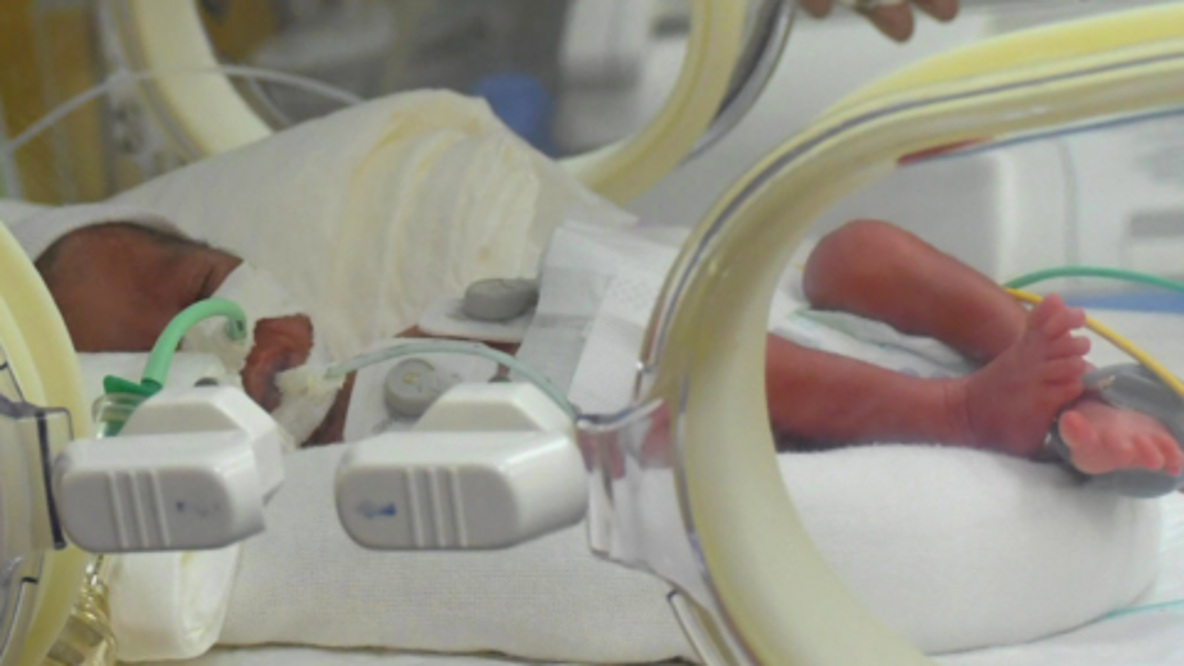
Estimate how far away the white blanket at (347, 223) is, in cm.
115.2
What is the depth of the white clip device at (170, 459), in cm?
81.3
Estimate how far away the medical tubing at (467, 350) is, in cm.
97.9
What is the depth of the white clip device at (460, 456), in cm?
80.9
